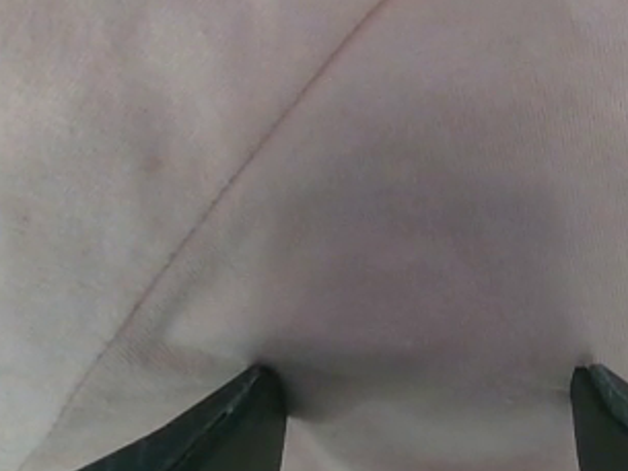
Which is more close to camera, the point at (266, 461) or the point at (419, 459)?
point at (266, 461)
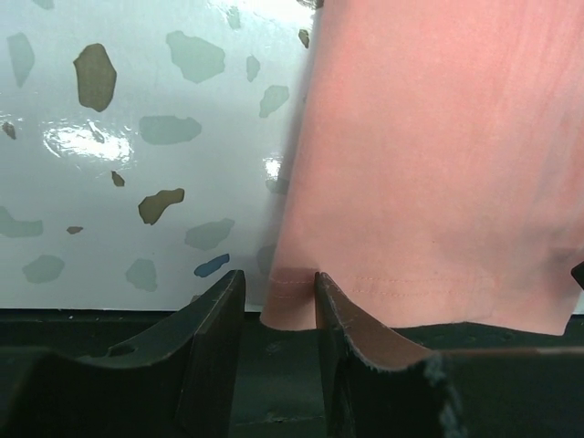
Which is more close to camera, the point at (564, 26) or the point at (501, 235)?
point at (564, 26)
